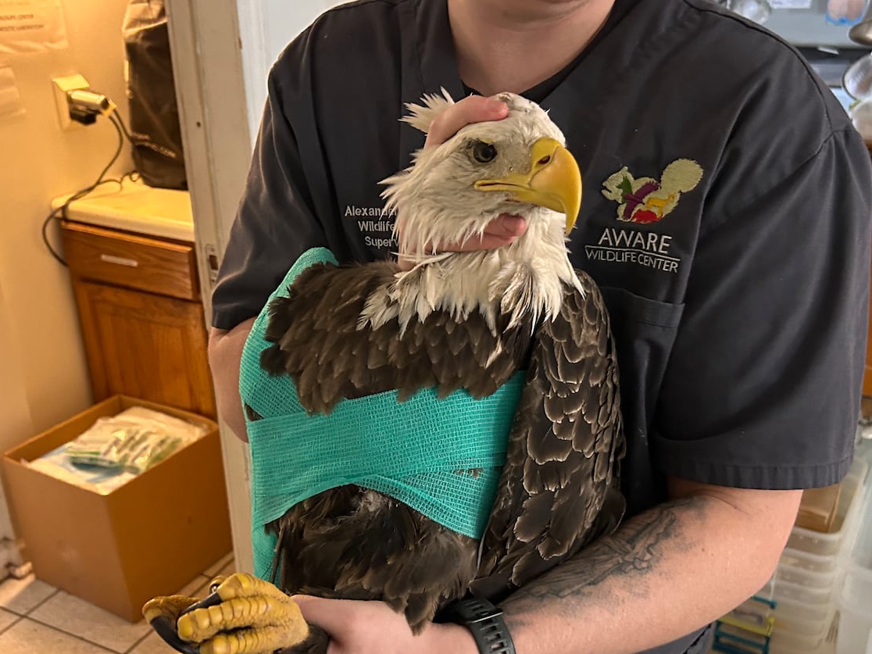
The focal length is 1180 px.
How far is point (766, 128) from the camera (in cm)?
113.6
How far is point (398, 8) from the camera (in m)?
1.277
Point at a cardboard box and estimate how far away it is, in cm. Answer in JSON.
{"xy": [122, 519], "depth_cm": 224.2}
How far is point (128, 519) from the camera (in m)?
2.255
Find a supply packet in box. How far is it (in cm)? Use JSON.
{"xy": [118, 448], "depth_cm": 238.5}
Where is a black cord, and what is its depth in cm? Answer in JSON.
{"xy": [91, 187], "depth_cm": 254.2}
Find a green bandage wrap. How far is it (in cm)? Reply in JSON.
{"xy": [366, 454], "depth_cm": 107.5}
